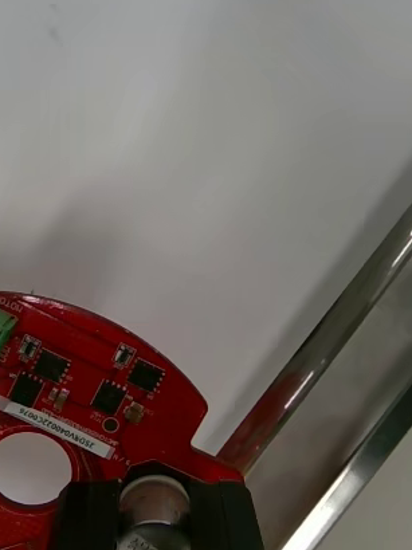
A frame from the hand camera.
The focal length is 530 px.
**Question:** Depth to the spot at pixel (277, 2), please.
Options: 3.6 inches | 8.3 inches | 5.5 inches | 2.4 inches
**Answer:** 5.5 inches

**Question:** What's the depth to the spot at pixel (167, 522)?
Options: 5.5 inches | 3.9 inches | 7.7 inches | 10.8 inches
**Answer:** 3.9 inches

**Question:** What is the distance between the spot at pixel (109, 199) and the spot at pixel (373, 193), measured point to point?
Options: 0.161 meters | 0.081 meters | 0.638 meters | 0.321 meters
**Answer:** 0.081 meters

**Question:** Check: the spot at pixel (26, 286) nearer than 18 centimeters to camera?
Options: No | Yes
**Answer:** Yes

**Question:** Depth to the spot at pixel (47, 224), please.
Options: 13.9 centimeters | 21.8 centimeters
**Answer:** 13.9 centimeters

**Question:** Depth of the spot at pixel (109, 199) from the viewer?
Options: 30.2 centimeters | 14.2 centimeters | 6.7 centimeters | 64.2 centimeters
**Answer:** 14.2 centimeters

